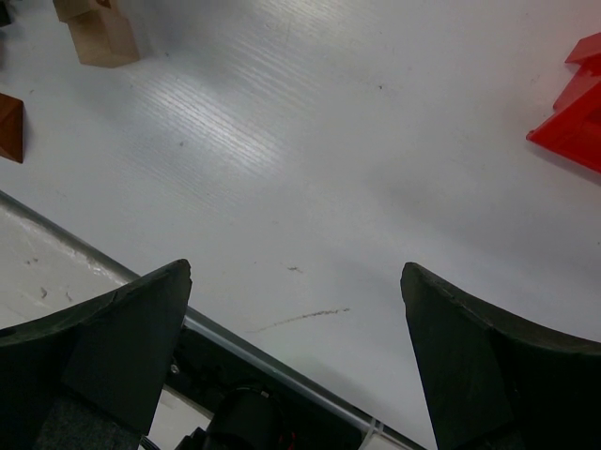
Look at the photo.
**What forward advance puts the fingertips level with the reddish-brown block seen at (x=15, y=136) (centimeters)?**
Approx. 18.5 cm.

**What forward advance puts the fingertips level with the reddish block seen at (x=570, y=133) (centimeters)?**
Approx. 8.7 cm.

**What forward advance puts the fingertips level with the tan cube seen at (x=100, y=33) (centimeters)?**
Approx. 18.3 cm.

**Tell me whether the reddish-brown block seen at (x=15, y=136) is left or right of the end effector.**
Left.

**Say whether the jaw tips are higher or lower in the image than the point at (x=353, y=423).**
Higher.

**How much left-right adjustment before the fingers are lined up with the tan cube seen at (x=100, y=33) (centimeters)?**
Left 14.1 cm.

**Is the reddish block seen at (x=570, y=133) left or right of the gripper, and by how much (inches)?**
Right 5.9 in.

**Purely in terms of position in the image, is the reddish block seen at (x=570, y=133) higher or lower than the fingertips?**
Higher.

